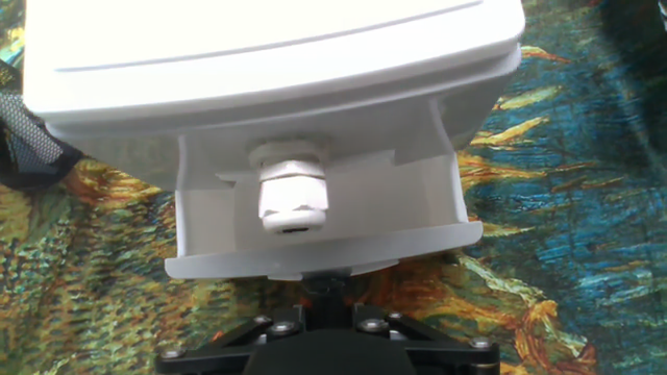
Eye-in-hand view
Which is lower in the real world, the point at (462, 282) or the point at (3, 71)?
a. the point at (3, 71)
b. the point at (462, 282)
b
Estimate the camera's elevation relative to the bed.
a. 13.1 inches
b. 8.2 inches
a
